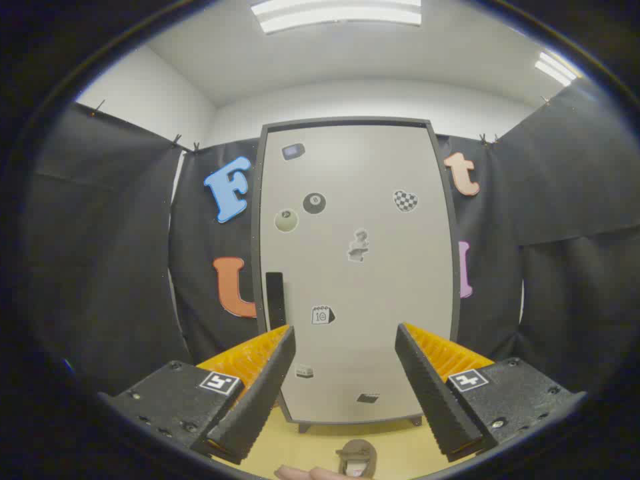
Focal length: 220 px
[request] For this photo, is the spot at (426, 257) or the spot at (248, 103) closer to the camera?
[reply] The spot at (426, 257).
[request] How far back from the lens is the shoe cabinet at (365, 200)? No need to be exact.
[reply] 429 mm.
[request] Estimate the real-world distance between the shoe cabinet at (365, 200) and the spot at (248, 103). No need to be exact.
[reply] 2522 mm.
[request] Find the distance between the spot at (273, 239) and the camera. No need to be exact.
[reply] 447 mm.
